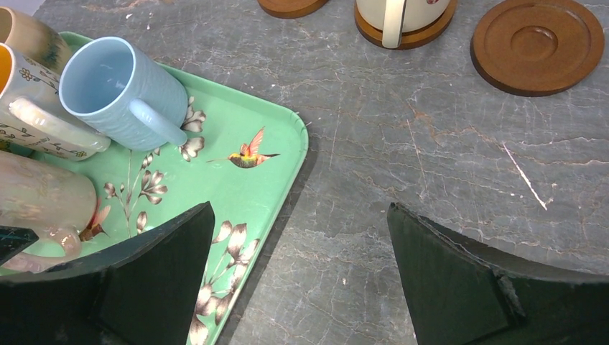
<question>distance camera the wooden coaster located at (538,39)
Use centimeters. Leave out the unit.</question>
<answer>30.1</answer>
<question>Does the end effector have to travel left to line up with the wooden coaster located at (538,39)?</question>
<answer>nope</answer>
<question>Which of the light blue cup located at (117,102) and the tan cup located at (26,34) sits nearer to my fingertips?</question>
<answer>light blue cup</answer>
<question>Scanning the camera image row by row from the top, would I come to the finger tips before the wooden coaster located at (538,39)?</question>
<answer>nope</answer>
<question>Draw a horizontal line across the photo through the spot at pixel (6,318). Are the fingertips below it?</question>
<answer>nope</answer>
